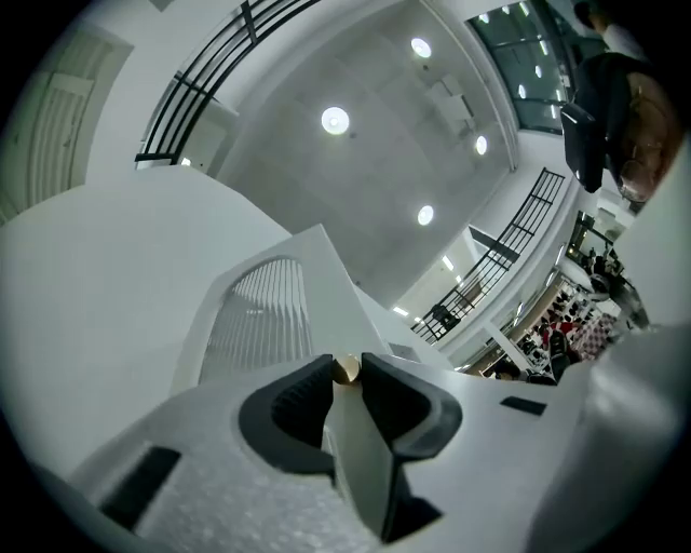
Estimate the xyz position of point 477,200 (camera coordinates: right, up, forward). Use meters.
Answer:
(4.775, 2.702, 4.583)

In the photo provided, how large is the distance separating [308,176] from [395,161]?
7.606ft

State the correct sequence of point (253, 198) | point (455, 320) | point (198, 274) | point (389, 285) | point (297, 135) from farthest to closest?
point (389, 285) > point (455, 320) > point (253, 198) > point (297, 135) > point (198, 274)

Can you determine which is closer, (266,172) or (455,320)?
(266,172)

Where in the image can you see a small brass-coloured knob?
(347,369)

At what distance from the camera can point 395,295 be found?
618.6 cm

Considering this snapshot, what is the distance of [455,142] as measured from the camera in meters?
3.402

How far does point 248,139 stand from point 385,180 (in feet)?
11.128

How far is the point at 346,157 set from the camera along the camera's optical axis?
3512mm

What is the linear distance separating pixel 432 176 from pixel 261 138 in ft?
14.890

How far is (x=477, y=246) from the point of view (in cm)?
515.7

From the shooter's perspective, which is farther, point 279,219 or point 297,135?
point 279,219

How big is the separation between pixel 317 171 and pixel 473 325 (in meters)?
5.519

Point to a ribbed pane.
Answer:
(259,323)

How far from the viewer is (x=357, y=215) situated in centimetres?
449.3

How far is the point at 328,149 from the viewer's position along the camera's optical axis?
335.9 cm

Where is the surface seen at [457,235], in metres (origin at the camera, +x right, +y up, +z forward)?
(4.189, 1.472, 5.283)

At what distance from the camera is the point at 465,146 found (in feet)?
11.426

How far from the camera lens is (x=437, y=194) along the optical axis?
14.127 ft
